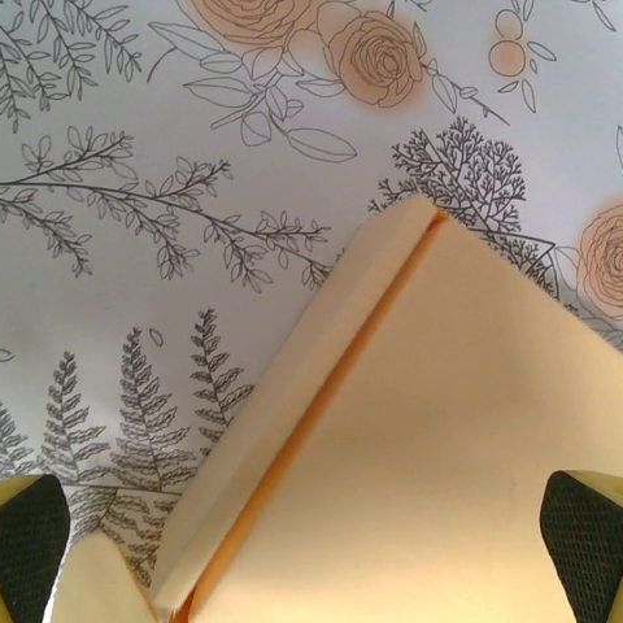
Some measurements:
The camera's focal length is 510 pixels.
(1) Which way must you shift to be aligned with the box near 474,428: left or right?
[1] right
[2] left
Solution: 1
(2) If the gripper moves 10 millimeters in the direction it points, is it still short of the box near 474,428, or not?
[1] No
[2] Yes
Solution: 2
